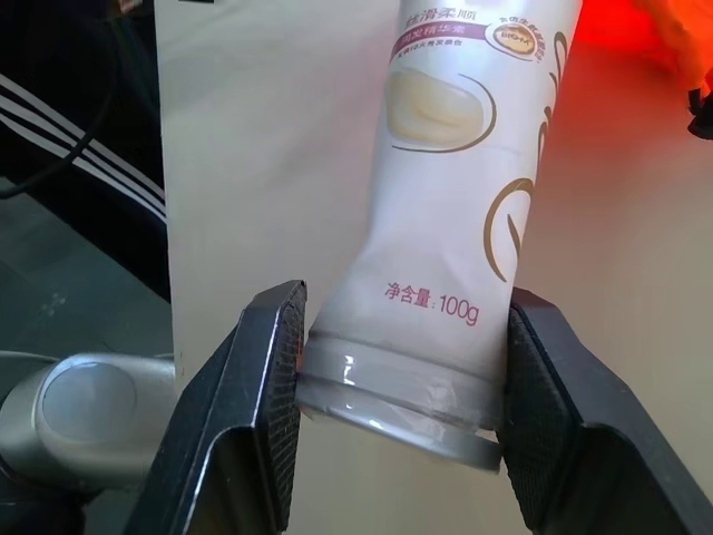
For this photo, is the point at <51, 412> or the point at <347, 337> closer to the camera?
point at <347, 337>

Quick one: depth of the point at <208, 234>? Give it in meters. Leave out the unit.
0.192

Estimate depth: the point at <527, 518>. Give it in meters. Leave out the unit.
0.071

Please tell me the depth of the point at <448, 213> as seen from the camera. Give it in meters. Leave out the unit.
0.085

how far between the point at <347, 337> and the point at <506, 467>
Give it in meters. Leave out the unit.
0.039

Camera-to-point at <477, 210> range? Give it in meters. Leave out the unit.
0.086

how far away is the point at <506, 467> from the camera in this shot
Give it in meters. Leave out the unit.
0.081

